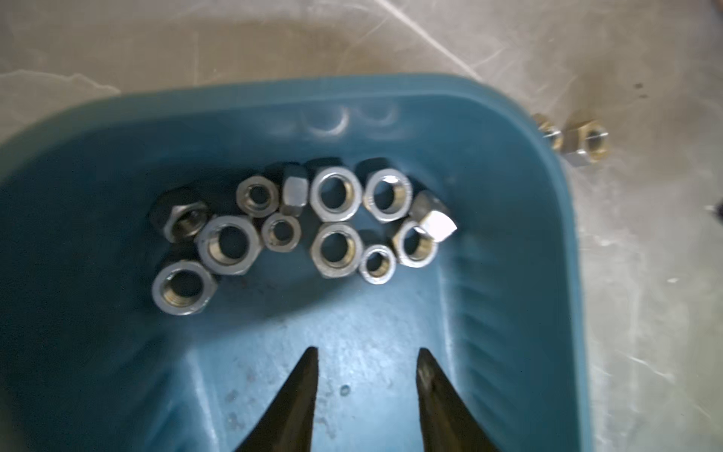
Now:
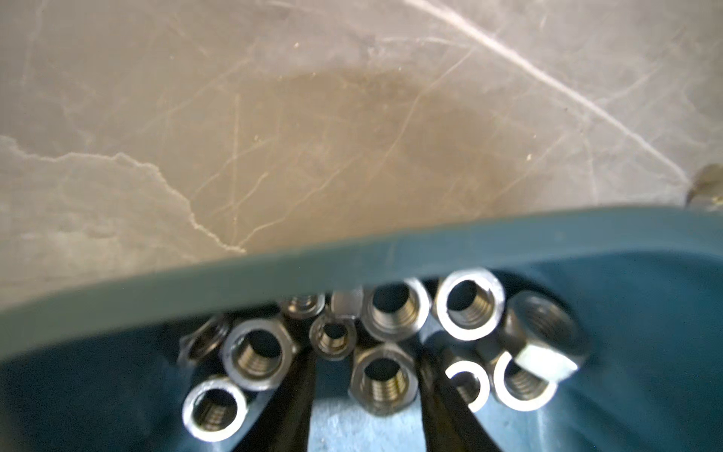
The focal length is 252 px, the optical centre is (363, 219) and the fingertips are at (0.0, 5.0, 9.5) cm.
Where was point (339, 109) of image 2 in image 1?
[286, 53]
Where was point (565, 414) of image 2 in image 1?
[454, 277]
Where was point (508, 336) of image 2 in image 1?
[416, 210]
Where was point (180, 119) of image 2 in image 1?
[142, 46]
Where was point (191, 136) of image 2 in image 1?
[153, 64]
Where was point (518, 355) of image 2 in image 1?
[423, 220]
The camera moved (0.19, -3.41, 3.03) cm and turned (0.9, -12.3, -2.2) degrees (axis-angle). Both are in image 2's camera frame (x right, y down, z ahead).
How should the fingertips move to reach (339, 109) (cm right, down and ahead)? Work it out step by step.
In image 1: (286, 53)
Lens distortion: small, but non-square pixels can throw off triangulation
Depth by eye ≈ 9.6 cm
Right of the camera ≈ -0.9 cm
Down from the camera ≈ -3.9 cm
Offset = (right, down, depth) − fingertips = (-0.9, -3.9, 9.6) − (0.0, 5.0, 9.5) = (-0.9, -8.9, 0.1) cm
Would the fingertips close on that exact spot? no
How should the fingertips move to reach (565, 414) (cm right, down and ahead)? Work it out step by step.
In image 1: (454, 277)
Lens distortion: small
Without the rotation = (454, 277) rotated by (-0.9, 12.3, 2.2) degrees = (519, 293)
Disparity in y = 293 − 414 = -121 px
Pixels from centre = 293 − 219 = 74 px
Depth = (focal length × move down − pixels from centre × move ahead) / disparity = (252 × (-3.41) − 74 × 3.03) / (-121) = (-859.32 − 224.22) / (-121) = -1083.54 / (-121) = 9.0 cm
Right of the camera ≈ 7.3 cm
Down from the camera ≈ 6.6 cm
Offset = (right, down, depth) − fingertips = (7.3, 6.6, 9.0) − (0.0, 5.0, 9.5) = (7.3, 1.6, -0.5) cm
Would the fingertips close on that exact spot? no
